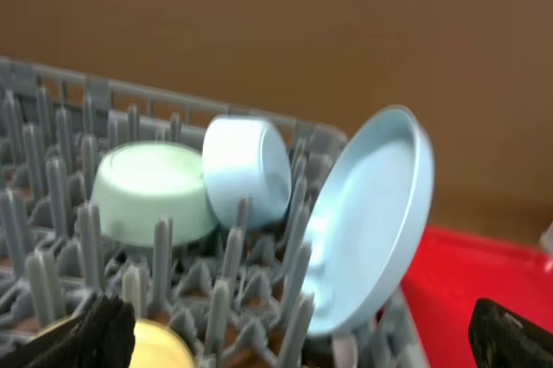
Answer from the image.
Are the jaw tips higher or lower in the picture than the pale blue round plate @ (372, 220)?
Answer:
The jaw tips are lower in the picture.
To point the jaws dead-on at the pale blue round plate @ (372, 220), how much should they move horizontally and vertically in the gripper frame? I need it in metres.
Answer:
It's 0.058 metres right and 0.075 metres down in the gripper's frame.
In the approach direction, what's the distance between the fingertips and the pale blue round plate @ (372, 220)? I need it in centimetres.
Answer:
About 18.0 centimetres, forward only.
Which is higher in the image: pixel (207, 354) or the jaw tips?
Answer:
In the image, the jaw tips appear higher than pixel (207, 354).
